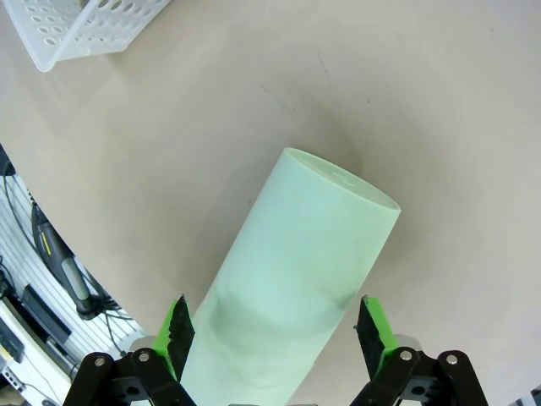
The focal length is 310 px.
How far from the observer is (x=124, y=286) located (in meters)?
0.25

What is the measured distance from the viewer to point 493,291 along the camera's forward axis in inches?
7.41

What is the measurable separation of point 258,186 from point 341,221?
0.269ft

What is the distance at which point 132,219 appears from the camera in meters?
0.22

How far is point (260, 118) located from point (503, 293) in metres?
0.22

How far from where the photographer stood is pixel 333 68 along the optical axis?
158mm

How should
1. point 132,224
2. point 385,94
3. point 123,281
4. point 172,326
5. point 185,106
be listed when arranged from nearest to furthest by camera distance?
1. point 172,326
2. point 385,94
3. point 185,106
4. point 132,224
5. point 123,281

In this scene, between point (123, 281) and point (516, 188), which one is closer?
point (516, 188)

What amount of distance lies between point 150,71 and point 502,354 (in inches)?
14.71

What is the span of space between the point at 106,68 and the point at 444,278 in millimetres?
284

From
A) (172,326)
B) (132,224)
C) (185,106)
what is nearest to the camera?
(172,326)

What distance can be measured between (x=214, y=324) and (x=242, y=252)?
40 millimetres

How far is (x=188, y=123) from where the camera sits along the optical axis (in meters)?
0.18

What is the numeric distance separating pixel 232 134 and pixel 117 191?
4.11 inches

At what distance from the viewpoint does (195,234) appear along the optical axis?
21.5 cm

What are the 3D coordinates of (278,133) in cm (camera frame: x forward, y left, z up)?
(17.8, -0.3, 4.8)

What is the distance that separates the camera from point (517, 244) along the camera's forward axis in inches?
6.77

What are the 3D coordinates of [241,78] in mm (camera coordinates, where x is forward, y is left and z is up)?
(169, 19, 81)

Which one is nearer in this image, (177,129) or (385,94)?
(385,94)

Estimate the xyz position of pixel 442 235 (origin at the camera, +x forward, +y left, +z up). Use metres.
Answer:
(0.182, -0.112, -0.013)

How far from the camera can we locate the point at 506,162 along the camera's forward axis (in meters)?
0.15

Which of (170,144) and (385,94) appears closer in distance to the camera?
(385,94)

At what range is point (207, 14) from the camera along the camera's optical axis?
157 millimetres
